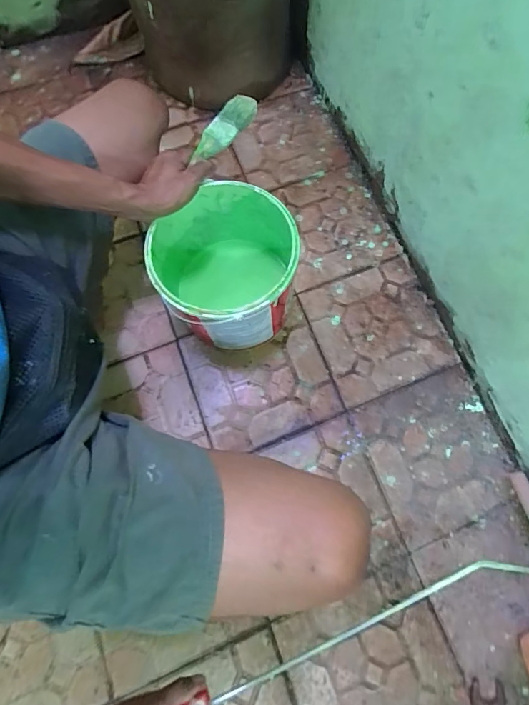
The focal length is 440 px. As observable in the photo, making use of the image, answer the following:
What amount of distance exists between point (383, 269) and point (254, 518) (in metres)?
0.475

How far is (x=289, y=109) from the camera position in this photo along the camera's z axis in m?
0.810

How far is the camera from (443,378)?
66.0 centimetres

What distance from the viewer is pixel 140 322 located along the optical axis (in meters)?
0.710

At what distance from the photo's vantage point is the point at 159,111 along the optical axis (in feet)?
1.836

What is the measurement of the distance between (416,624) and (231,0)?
36.19 inches

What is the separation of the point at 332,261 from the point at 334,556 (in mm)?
475

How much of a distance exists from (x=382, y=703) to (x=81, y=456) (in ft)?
1.585

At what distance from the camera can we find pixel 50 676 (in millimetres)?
606

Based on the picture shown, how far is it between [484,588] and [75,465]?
0.536 meters

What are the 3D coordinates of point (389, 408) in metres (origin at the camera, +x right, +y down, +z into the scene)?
(0.190, 0.081, 0.656)

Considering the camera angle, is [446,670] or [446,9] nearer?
[446,9]

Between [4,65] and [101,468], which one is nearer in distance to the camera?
[101,468]

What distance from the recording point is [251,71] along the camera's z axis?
758mm

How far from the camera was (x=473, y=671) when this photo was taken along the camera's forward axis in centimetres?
57.7

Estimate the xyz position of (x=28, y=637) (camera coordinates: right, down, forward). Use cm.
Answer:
(-28.9, 34.7, 61.8)

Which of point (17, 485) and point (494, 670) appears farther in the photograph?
point (494, 670)

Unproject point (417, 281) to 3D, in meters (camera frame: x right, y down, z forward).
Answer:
(0.256, -0.122, 0.702)

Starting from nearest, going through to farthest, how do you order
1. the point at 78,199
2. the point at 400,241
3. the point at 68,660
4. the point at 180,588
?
the point at 180,588
the point at 78,199
the point at 68,660
the point at 400,241

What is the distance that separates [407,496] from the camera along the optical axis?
0.624 meters

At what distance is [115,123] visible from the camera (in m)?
0.552

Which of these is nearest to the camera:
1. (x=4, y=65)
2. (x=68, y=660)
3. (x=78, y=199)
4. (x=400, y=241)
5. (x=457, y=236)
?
(x=78, y=199)

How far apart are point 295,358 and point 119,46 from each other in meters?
0.750
